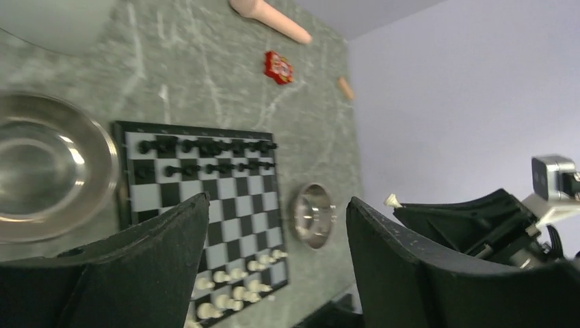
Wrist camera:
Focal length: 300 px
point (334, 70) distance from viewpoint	0.822 meters.
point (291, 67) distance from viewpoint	0.629 meters.
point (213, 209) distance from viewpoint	0.434 meters.
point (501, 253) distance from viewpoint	0.292 meters.
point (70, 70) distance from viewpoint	0.327 meters.
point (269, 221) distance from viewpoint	0.524 meters.
